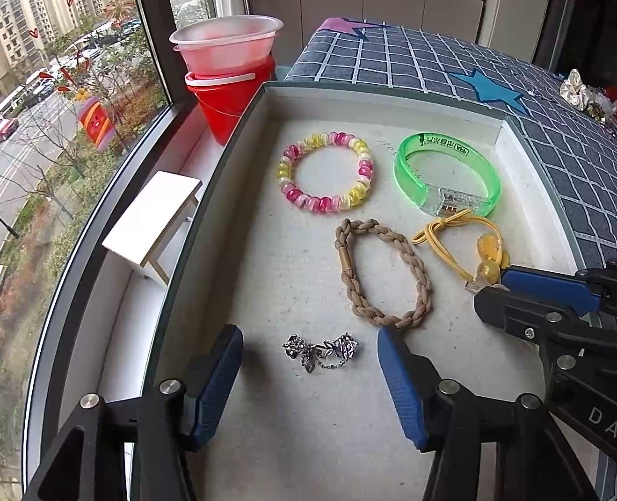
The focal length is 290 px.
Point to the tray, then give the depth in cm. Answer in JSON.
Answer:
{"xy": [536, 161], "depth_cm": 15.2}

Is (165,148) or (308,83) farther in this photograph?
(165,148)

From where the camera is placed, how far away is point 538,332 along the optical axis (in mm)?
81

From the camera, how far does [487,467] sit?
0.285 ft

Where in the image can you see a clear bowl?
(227, 44)

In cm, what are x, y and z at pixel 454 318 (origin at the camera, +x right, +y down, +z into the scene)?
(7.3, 3.4, 12.8)

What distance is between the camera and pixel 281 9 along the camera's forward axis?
1.016 m

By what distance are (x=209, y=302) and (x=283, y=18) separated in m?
1.477

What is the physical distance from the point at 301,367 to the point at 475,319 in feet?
0.298

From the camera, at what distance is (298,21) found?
3.520 ft

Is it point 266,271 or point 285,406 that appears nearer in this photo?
point 285,406

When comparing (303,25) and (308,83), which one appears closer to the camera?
(308,83)

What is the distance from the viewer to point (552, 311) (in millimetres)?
81

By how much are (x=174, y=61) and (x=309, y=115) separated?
1.029 metres

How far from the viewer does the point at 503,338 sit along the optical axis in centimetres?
12.0

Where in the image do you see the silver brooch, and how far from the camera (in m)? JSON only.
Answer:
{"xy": [320, 350], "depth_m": 0.124}

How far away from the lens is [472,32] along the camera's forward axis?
936 mm

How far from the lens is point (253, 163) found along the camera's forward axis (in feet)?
0.613

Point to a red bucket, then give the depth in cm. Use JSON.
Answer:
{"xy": [223, 100], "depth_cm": 87.2}

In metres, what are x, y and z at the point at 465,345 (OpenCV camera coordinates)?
(0.077, 0.046, 0.121)

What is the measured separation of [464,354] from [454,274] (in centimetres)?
4.4

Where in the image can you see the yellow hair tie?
[461,244]
